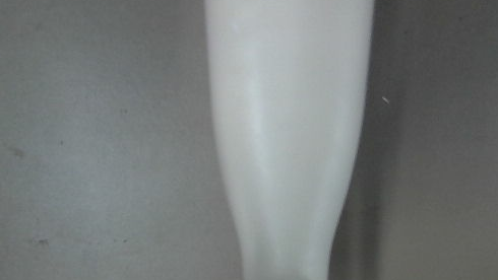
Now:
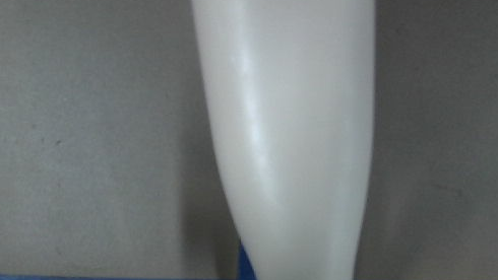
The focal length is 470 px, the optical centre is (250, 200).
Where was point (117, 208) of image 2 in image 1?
[168, 279]
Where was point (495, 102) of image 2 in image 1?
[432, 180]
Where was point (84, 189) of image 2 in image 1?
[145, 268]
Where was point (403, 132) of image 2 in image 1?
[366, 208]
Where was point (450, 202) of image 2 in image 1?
[409, 251]
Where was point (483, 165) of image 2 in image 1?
[430, 224]
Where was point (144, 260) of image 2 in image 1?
out of view
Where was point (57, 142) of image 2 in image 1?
[124, 240]
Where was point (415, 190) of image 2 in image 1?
[380, 246]
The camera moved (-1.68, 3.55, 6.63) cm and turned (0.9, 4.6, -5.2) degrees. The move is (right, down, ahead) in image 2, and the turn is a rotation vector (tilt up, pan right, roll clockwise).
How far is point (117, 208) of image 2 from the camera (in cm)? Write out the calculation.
Same point in image 1: (168, 279)
Lens distortion: small
Corrected for the turn = (168, 279) rotated by (-0.9, -4.6, 5.2) degrees = (121, 278)
Parallax in y = 278 - 208 = 70 px
Pixels from centre = 278 - 200 = 78 px
Depth = (focal length * move down - pixels from centre * move ahead) / parallax = (470 * 3.55 - 78 * 6.63) / 70 = (1668.5 - 517.14) / 70 = 1151.36 / 70 = 16.4 cm
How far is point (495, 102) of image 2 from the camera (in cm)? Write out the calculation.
Same point in image 1: (432, 180)
Lens distortion: small
Corrected for the turn = (432, 180) rotated by (-0.9, -4.6, 5.2) degrees = (391, 202)
Parallax in x = 391 - 495 = -104 px
Pixels from centre = 391 - 250 = 141 px
Depth = (focal length * move right - pixels from centre * move ahead) / parallax = (470 * (-1.68) - 141 * 6.63) / (-104) = (-789.6 - 934.83) / (-104) = -1724.43 / (-104) = 16.6 cm
